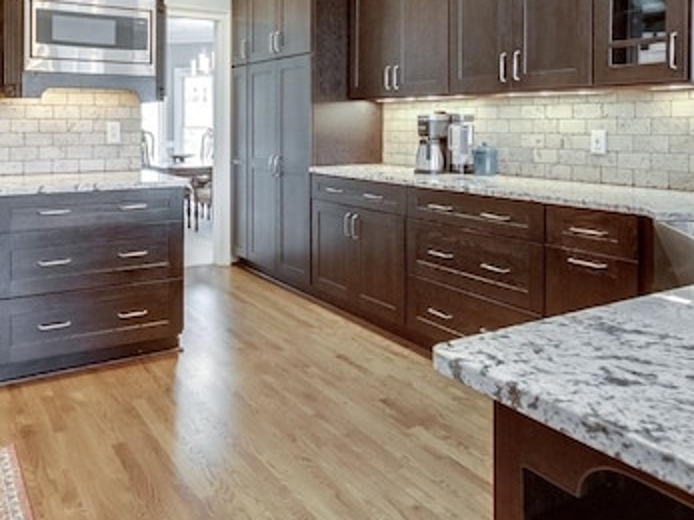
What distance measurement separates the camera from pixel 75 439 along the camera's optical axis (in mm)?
2605

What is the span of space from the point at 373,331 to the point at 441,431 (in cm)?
140

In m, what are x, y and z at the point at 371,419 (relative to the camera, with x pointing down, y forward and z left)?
(0.64, 2.93, -0.09)

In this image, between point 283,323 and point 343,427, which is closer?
point 343,427

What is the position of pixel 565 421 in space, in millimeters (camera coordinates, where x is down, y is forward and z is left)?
(140, 662, -188)

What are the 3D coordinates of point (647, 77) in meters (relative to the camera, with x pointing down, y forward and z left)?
(-0.75, 3.01, -1.20)

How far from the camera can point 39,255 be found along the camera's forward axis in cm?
305

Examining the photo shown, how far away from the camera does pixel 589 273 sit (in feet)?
9.68

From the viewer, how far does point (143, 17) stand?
346cm

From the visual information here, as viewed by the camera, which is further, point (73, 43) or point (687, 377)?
point (73, 43)

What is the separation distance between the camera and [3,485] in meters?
2.23

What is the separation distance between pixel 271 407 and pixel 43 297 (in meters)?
1.15

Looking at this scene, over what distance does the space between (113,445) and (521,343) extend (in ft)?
6.94

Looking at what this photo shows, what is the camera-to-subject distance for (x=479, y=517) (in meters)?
2.23

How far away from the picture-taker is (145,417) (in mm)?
2827

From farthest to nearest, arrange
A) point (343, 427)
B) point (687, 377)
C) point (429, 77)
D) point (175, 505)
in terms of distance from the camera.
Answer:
point (429, 77) > point (343, 427) > point (175, 505) > point (687, 377)

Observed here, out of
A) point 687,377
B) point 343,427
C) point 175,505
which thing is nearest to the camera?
point 687,377

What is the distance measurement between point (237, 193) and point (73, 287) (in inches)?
105

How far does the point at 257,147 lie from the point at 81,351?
8.19ft

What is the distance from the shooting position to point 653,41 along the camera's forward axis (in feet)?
9.81

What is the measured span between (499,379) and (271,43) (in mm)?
4644

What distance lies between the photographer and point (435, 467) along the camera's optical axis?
8.34 feet
